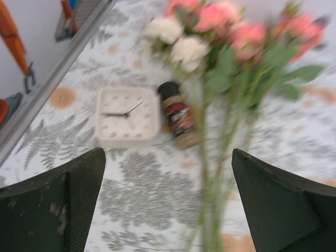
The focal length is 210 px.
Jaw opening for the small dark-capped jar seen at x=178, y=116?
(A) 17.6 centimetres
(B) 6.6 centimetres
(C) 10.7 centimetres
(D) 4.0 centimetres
D
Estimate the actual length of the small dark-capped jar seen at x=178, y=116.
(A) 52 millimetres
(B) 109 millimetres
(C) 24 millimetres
B
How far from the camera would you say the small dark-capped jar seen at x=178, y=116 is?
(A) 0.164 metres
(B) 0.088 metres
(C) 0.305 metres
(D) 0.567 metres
C
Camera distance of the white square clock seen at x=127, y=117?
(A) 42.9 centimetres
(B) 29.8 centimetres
B
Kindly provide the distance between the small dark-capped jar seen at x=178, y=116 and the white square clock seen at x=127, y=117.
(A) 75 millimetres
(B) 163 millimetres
A
